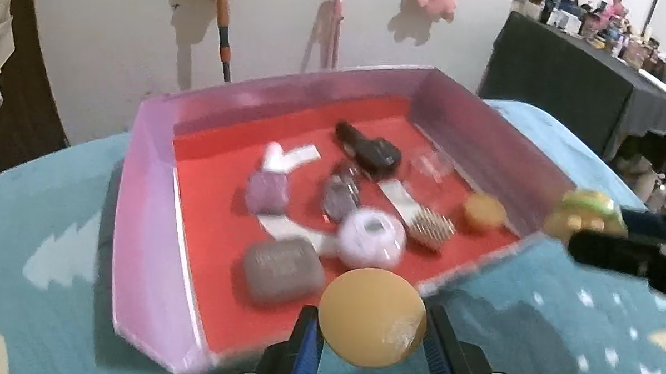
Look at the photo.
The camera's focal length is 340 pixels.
If a pointer landed on the yellow puck when it was meant for the round yellow disc, which direction would correct it, left or right?
left

If the yellow puck is ranked as less distant from the camera than the round yellow disc, is that ranking wrong or correct?
wrong

Which side edge, left or right, would the yellow puck leave the frame through if it took the shortest horizontal path out?
right

